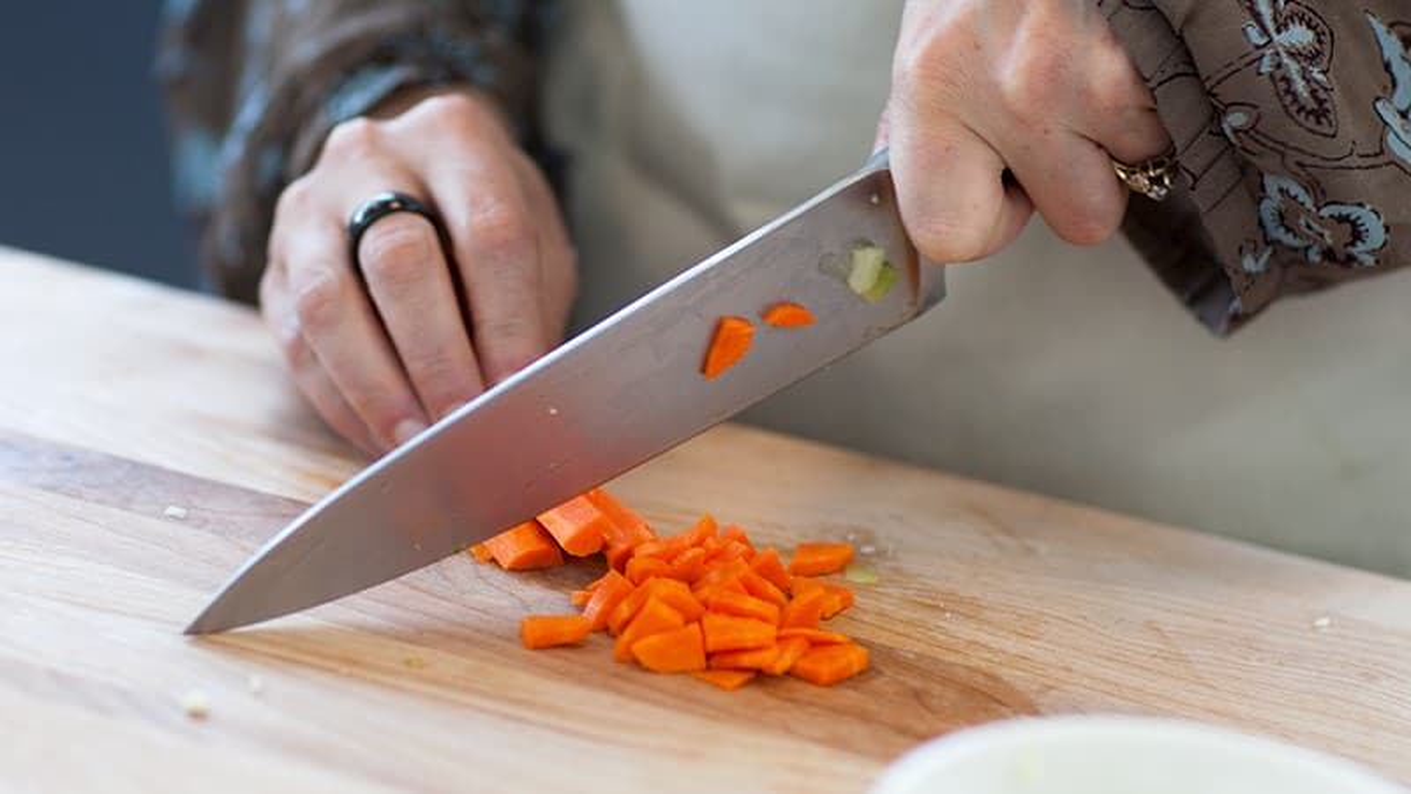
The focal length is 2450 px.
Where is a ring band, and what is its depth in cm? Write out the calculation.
Pixel: (381, 212)
Endpoints: (348, 230), (420, 202)
Size in pixels = sqrt((420 - 348)^2 + (230 - 202)^2) = 77 px
True size: about 2.1 cm
Distance from the camera = focal length * true size / size in pixels = 2450 * 2.1 / 77 = 66.8 cm
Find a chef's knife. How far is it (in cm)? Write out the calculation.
Pixel: (595, 403)
Endpoints: (187, 630), (902, 233)
Size in pixels = sqrt((902 - 187)^2 + (630 - 233)^2) = 818 px
True size: about 19.6 cm
Distance from the camera = focal length * true size / size in pixels = 2450 * 19.6 / 818 = 58.7 cm
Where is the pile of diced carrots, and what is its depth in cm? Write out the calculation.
Pixel: (686, 595)
Endpoints: (475, 546), (866, 651)
Size in pixels = sqrt((866 - 475)^2 + (651 - 546)^2) = 405 px
True size: about 9.5 cm
Distance from the camera = focal length * true size / size in pixels = 2450 * 9.5 / 405 = 57.5 cm
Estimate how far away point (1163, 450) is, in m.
0.737
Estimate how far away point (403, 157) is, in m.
0.686
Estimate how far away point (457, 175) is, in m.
0.673
